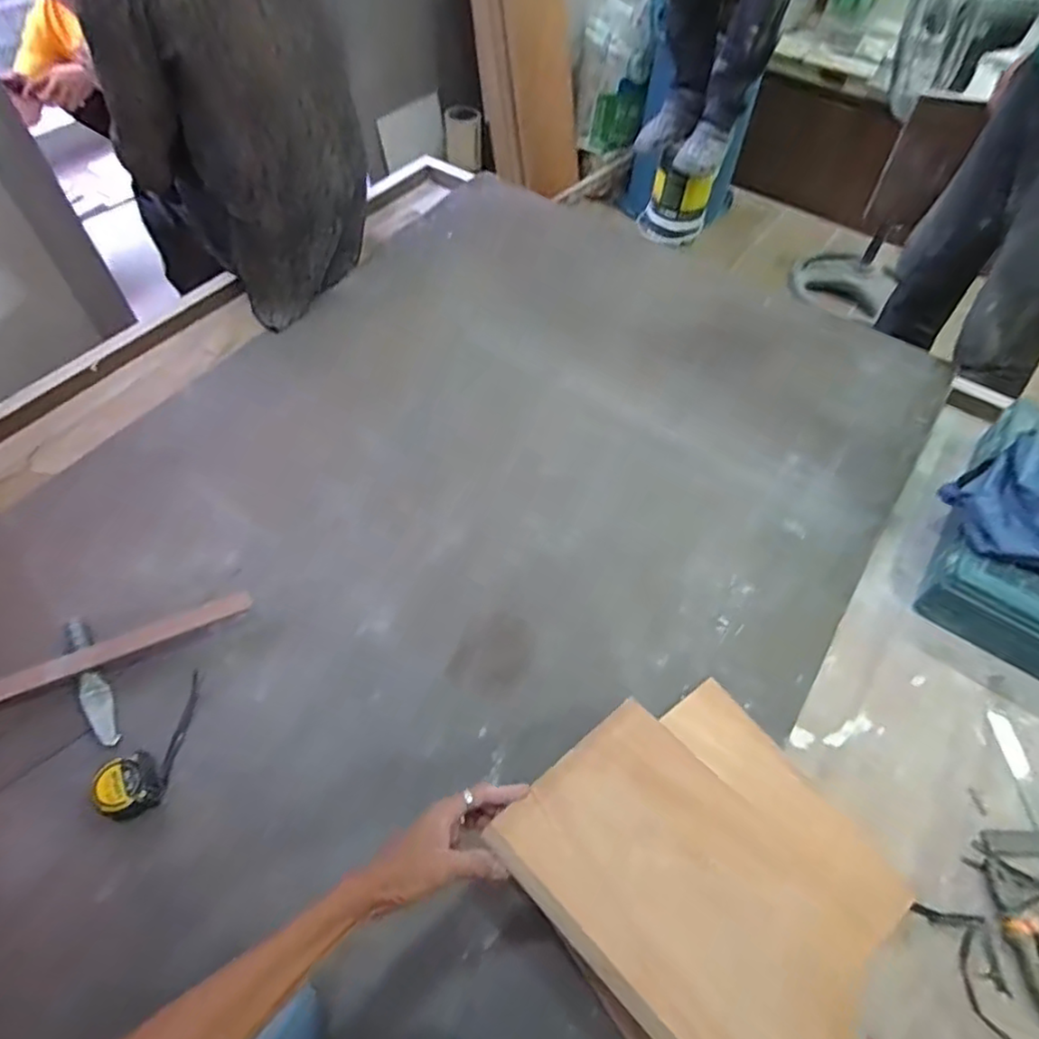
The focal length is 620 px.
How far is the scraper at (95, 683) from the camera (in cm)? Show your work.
Endpoints: (69, 620), (112, 748)
True size ≈ 19.2 cm
Apparent size = √((112 - 69)² + (748 - 620)²) = 135 px
Depth = focal length · true size / apparent size = 620 · 19.2 / 135 = 88.2 cm
